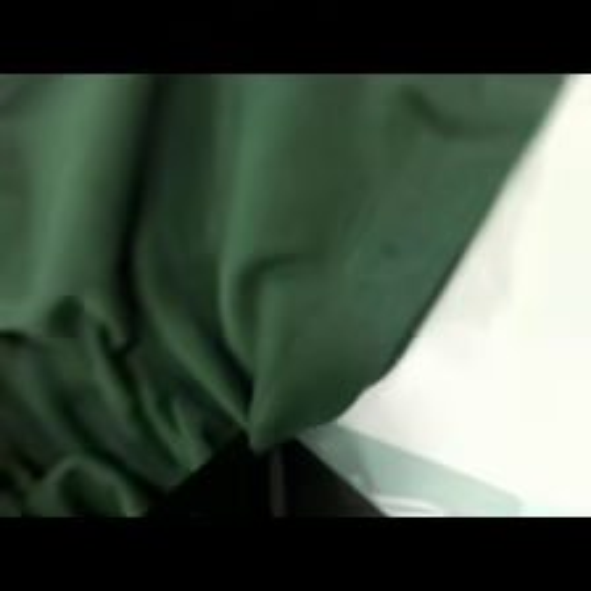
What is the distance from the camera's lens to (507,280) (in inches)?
5.05

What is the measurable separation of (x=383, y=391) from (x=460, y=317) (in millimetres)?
32

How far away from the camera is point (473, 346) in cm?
14.0

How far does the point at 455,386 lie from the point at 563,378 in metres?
0.025

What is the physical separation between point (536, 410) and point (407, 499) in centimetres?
5.1

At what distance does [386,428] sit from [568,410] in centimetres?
4.7

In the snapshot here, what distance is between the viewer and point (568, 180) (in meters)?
0.113

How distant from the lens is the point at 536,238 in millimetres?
121

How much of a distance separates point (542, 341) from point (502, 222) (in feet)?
0.089

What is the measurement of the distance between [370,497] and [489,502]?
36mm

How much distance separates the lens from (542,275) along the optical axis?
4.84 inches

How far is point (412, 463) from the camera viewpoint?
166 millimetres

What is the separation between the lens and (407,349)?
15.1 centimetres

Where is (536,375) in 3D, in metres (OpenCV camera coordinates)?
(0.062, 0.010, 0.133)

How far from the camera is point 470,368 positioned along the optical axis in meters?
0.143

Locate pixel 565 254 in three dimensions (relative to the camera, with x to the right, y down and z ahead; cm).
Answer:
(6.0, -1.4, 11.8)

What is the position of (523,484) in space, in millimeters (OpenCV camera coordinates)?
(65, 38, 148)

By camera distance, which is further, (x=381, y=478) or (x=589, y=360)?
(x=381, y=478)

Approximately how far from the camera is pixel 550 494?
145 millimetres
